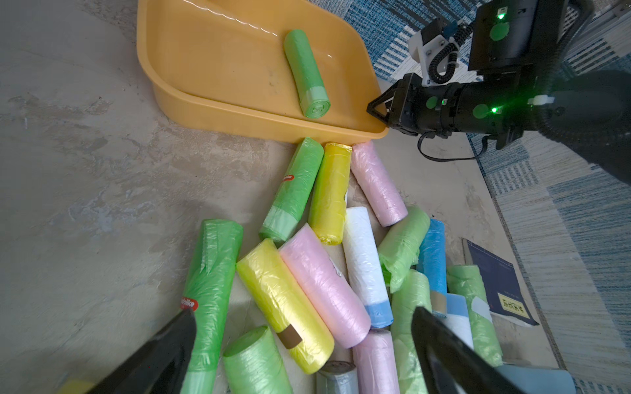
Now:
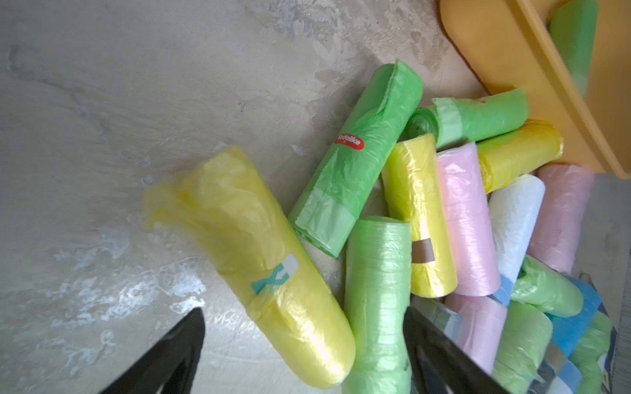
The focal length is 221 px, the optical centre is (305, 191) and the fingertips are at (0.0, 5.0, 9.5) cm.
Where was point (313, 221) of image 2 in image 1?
out of view
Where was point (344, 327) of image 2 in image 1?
out of view
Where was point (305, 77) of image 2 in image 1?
[140, 258]
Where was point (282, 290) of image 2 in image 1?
out of view
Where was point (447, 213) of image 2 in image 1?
[306, 289]
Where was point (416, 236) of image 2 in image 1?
[283, 325]
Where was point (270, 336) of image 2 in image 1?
out of view
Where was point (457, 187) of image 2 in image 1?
[304, 266]
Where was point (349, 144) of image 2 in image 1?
[186, 307]
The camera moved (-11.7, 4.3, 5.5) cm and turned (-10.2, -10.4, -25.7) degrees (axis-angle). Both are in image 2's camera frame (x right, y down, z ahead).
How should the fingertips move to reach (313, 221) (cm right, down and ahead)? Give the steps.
Match in image 1: out of view, so can't triangulate
Depth by eye: about 13.7 cm
Right of the camera: about 0.5 cm
Down from the camera: about 1.7 cm
Offset = (right, down, depth) - fingertips = (0.5, 1.7, 13.7) - (0.0, 5.0, 9.5) = (0.5, -3.3, 4.2) cm
Between the fingers? no
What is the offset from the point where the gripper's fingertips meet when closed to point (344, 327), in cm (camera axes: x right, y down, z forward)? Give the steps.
Match in image 1: out of view, so can't triangulate
Depth by eye: about 15.1 cm
Right of the camera: about 2.7 cm
Down from the camera: about 8.8 cm
Offset = (right, down, depth) - fingertips = (2.7, 8.8, 15.1) - (0.0, 5.0, 9.5) = (2.7, 3.8, 5.6) cm
Between the fingers? no
